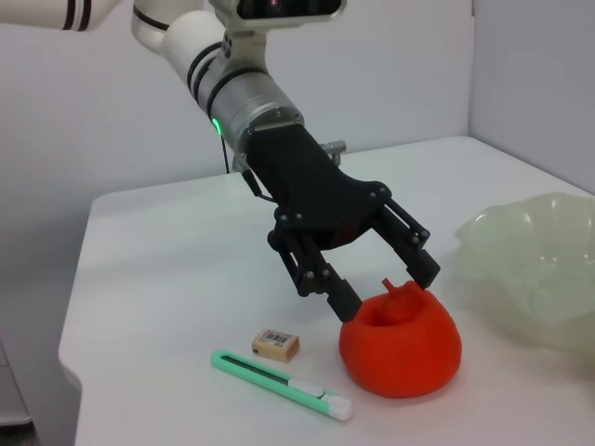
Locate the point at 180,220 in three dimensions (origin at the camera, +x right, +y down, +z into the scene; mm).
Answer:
(-157, -4, 715)

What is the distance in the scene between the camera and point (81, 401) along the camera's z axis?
41.9 centimetres

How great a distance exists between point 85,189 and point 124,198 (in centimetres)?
6.4

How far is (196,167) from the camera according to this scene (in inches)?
33.58

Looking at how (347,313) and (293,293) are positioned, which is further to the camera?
(293,293)

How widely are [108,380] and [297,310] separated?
165 mm

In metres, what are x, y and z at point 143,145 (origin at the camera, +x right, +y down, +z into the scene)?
(-0.232, -0.114, 0.817)

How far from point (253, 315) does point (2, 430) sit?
96.1cm

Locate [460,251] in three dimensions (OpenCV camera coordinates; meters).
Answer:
(0.132, 0.023, 0.476)

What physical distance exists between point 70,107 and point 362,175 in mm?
412

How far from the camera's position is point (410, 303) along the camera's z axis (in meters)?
0.39

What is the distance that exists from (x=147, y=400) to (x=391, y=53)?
0.64 meters

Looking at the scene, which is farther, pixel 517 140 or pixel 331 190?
pixel 517 140

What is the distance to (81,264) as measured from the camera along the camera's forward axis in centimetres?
62.8

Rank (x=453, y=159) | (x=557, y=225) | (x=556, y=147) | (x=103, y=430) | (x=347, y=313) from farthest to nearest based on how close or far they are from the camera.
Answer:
(x=453, y=159) > (x=556, y=147) > (x=557, y=225) > (x=103, y=430) > (x=347, y=313)

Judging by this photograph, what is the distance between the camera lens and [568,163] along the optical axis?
0.71m

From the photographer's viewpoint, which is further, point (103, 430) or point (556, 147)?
point (556, 147)

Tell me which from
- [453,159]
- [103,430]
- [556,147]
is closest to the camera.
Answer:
[103,430]

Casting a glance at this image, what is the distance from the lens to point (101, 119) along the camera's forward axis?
0.79 meters

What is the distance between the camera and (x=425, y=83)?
0.89 m

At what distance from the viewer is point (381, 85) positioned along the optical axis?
877 mm

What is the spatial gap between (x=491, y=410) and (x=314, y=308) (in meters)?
0.18

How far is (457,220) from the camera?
64.8 centimetres
